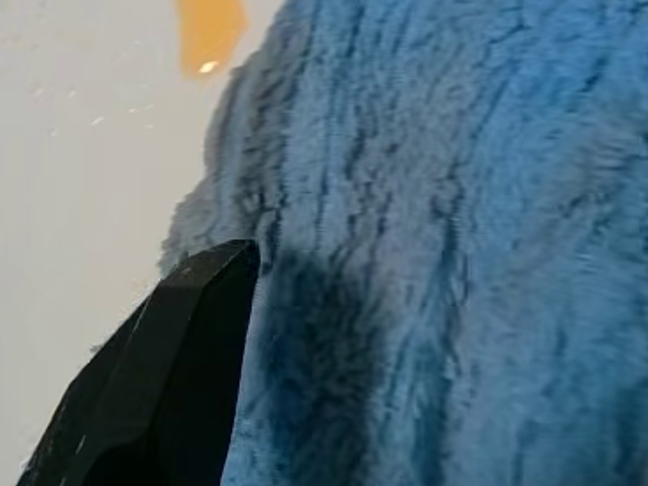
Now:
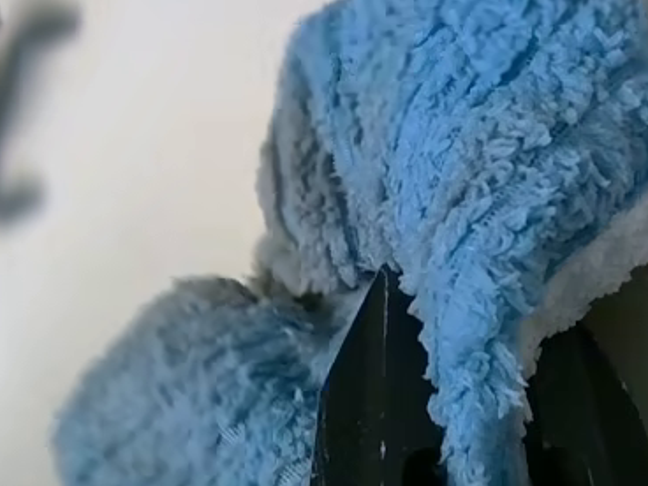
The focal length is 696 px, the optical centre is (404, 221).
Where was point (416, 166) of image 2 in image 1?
moved
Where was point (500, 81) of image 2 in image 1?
moved
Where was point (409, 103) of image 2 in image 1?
moved
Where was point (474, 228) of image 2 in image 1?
moved
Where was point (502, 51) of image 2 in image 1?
moved
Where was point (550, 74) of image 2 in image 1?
moved
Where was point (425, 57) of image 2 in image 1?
moved
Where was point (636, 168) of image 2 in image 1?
moved
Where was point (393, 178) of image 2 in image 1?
moved
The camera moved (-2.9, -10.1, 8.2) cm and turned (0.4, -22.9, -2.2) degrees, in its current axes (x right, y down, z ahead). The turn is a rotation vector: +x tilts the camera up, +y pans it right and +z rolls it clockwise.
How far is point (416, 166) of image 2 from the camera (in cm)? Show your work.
In image 1: it moved, so can't triangulate
Depth ≈ 9.5 cm
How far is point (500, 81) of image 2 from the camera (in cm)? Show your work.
In image 1: it moved, so can't triangulate
Depth ≈ 9.3 cm
